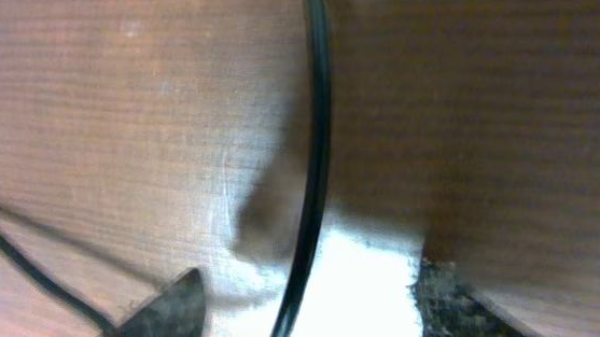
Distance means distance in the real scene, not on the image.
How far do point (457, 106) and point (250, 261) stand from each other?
0.243 ft

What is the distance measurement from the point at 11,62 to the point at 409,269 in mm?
141

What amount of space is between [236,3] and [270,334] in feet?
0.333

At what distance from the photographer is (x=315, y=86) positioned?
90 millimetres

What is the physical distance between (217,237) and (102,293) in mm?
61

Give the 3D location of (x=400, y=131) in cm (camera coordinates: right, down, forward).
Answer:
(2.5, -0.9, 8.7)

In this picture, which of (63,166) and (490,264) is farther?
(63,166)

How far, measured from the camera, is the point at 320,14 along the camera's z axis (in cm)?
8.5

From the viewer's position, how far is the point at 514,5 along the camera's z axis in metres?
0.074

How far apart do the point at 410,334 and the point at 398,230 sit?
34 millimetres

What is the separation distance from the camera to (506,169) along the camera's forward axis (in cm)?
8.3

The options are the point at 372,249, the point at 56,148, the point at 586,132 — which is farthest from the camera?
the point at 56,148

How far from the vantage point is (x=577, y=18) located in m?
0.071

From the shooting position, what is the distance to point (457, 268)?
92mm

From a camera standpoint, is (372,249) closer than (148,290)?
Yes

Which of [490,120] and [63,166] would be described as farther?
[63,166]

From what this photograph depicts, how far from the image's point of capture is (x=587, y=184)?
7.9 centimetres

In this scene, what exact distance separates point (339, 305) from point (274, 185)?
0.138ft

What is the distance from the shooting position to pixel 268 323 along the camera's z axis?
115mm

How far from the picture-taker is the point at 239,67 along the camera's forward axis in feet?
0.308

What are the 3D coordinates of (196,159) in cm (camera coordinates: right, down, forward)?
(-3.1, -0.3, 10.5)

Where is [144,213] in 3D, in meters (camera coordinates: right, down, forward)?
(-0.052, 0.015, 0.117)

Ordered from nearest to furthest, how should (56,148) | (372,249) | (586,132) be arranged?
(586,132) → (372,249) → (56,148)
